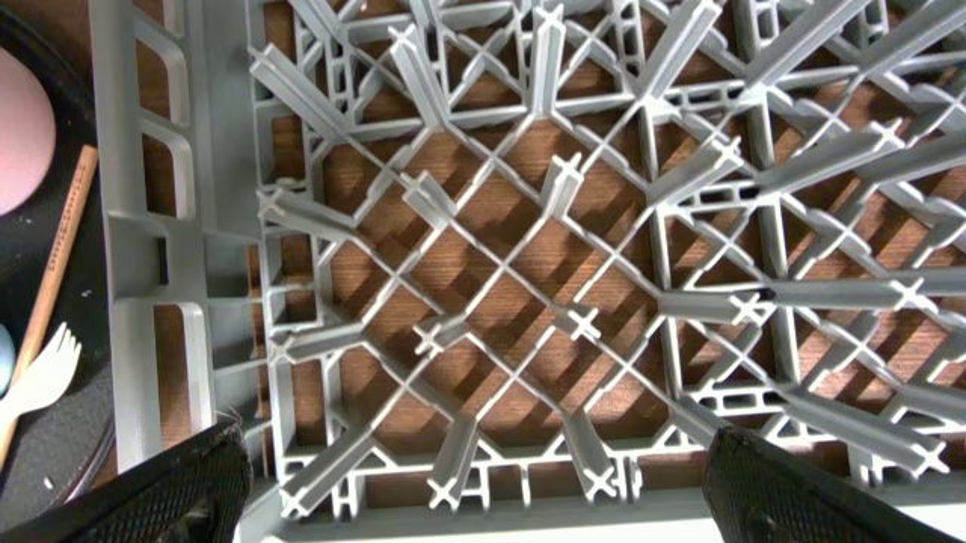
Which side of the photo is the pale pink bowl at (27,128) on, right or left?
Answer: Left.
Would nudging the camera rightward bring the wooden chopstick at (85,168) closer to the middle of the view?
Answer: No.
